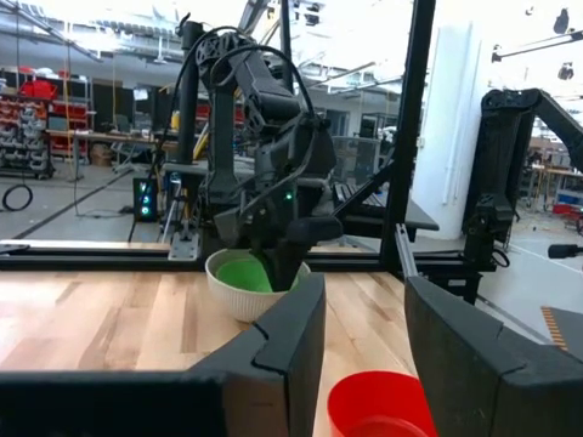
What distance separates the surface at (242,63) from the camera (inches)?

23.1

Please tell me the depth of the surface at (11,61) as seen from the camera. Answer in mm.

4220

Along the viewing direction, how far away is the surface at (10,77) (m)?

4.249

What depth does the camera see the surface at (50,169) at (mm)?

4559

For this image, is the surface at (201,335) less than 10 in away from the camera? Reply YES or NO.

NO

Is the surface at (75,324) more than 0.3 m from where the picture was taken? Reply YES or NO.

YES

